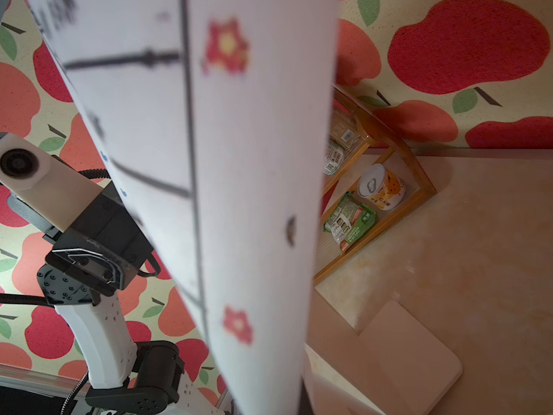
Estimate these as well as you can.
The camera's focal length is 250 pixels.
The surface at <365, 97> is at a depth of five hundred thirty-six millimetres.
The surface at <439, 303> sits three hundred ninety-eight millimetres from the camera.
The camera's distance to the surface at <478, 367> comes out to three hundred twenty-six millimetres.
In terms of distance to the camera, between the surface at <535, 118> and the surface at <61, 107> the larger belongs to the surface at <61, 107>.
